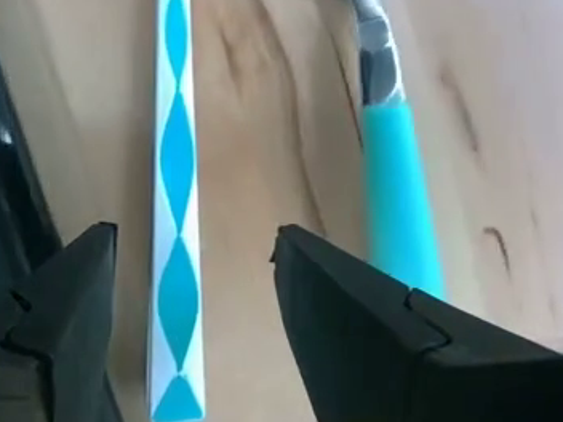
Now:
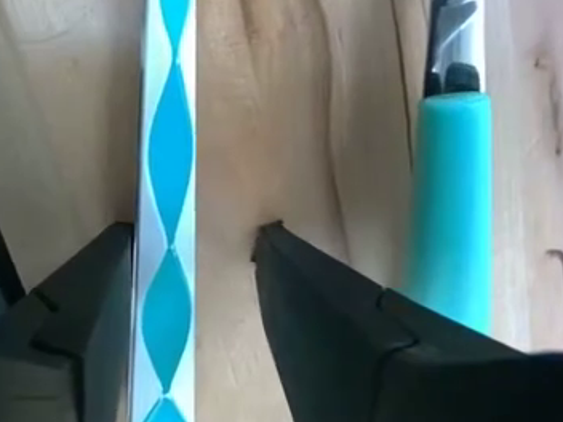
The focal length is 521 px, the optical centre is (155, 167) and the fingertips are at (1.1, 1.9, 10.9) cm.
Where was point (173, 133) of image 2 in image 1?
[179, 146]
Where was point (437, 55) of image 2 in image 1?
[369, 79]
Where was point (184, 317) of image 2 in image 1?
[193, 304]
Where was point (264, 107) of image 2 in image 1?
[248, 124]
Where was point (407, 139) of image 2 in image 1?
[358, 142]
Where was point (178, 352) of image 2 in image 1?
[188, 333]
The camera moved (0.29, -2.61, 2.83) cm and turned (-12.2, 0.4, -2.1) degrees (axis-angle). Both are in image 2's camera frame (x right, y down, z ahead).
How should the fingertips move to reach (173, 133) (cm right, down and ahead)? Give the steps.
Match in image 1: (179, 146)
Lens distortion: small
With the camera's turn undone = (179, 146) rotated by (12.2, -0.4, 2.1) degrees = (179, 33)
Disparity in y = 33 - 133 = -100 px
Pixels from centre = 33 - 167 = -134 px
Depth = (focal length * move down - pixels from centre * move ahead) / disparity = (521 * (-2.61) - (-134) * 2.83) / (-100) = (-1359.81 - (-379.22)) / (-100) = -980.59 / (-100) = 9.8 cm
Right of the camera = (x - centre x) * depth / focal length = (173 - 155) * 9.8 / 521 = 0.3 cm
Down from the camera = (y - centre y) * depth / focal length = (133 - 167) * 9.8 / 521 = -0.6 cm
Offset = (right, down, depth) - fingertips = (0.3, -0.6, 9.8) - (1.1, 1.9, 10.9) = (-0.8, -2.5, -1.1) cm
Between the fingers? no
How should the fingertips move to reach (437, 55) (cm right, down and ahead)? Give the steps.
Match in image 1: (369, 79)
Lens distortion: small
With the camera's turn undone = (369, 79) rotated by (12.2, -0.4, 2.1) degrees = (383, -32)
Disparity in y = -32 - 55 = -87 px
Pixels from centre = -32 - 167 = -199 px
Depth = (focal length * move down - pixels from centre * move ahead) / disparity = (521 * (-2.61) - (-199) * 2.83) / (-87) = (-1359.81 - (-563.17)) / (-87) = -796.64 / (-87) = 9.2 cm
Right of the camera = (x - centre x) * depth / focal length = (437 - 155) * 9.2 / 521 = 5.0 cm
Down from the camera = (y - centre y) * depth / focal length = (55 - 167) * 9.2 / 521 = -2.0 cm
Offset = (right, down, depth) - fingertips = (5.0, -2.0, 9.2) - (1.1, 1.9, 10.9) = (3.9, -3.9, -1.7) cm
Between the fingers? no
